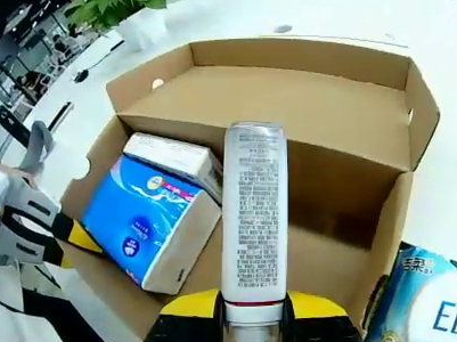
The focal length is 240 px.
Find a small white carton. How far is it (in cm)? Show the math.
Position in the image: (174, 152)
Opposite edges: (173, 173), (188, 142)
Span in the image = √((188 - 173)² + (173 - 142)²) = 34 px
Real span ≈ 3.1 cm
Depth = focal length × real span / span in the image = 240 × 3.1 / 34 = 21.9 cm
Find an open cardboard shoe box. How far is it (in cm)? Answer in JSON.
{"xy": [317, 124], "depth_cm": 16.3}
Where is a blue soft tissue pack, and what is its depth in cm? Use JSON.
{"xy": [146, 225], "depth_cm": 18.8}
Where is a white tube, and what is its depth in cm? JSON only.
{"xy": [254, 210], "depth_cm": 10.1}
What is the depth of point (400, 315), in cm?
10.5
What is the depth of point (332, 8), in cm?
43.1
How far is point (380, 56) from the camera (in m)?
0.20
